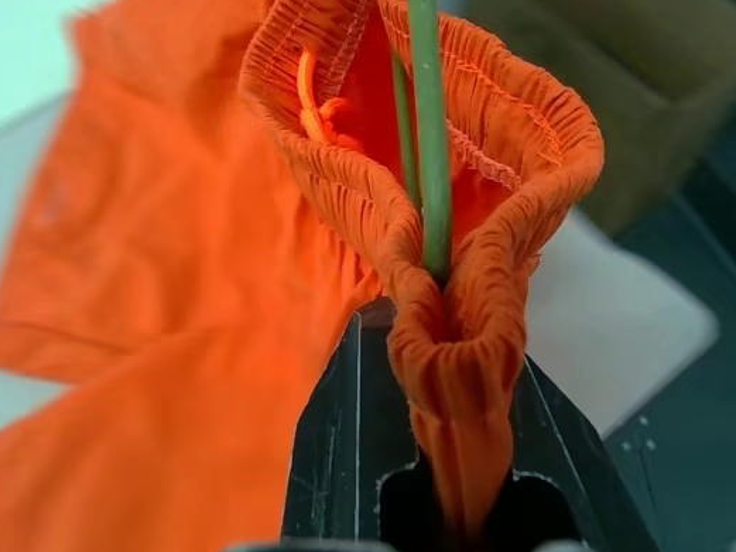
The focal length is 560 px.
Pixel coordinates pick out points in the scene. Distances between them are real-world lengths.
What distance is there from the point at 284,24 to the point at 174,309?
0.604ft

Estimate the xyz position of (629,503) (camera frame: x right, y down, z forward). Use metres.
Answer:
(0.028, 0.024, 0.057)

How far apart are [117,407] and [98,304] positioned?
0.204ft

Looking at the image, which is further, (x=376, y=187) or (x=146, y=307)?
(x=146, y=307)

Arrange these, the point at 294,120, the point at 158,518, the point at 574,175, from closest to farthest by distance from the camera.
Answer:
1. the point at 574,175
2. the point at 294,120
3. the point at 158,518

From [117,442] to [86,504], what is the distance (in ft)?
0.09

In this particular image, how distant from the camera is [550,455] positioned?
59 millimetres

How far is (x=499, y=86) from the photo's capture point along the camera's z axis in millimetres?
91

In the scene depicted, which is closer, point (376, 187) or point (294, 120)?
point (376, 187)

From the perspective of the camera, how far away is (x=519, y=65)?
0.09 meters

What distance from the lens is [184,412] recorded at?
246 mm

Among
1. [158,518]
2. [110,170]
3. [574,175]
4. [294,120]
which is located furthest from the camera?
[110,170]

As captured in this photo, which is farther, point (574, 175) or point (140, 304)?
point (140, 304)

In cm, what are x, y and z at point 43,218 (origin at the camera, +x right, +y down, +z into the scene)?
(-18.1, -3.2, 31.3)

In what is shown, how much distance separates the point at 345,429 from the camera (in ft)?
0.20

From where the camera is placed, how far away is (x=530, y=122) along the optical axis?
87mm

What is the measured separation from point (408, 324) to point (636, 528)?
1.24 inches

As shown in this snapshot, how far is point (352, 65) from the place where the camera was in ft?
0.42

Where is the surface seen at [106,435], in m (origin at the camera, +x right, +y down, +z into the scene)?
(-0.114, 0.070, 0.243)

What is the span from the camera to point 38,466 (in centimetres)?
23.8

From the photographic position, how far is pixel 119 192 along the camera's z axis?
1.061 feet

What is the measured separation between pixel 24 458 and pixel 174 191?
154 millimetres

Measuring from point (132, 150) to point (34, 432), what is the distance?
171mm
